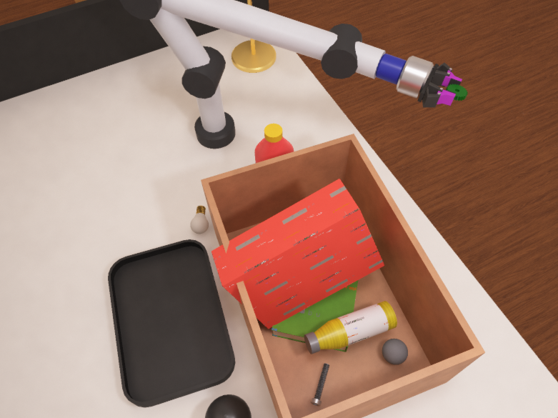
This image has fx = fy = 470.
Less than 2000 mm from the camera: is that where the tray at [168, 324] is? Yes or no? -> Yes.
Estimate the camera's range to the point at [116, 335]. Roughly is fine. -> 750 mm.
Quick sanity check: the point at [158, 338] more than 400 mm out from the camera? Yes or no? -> Yes.
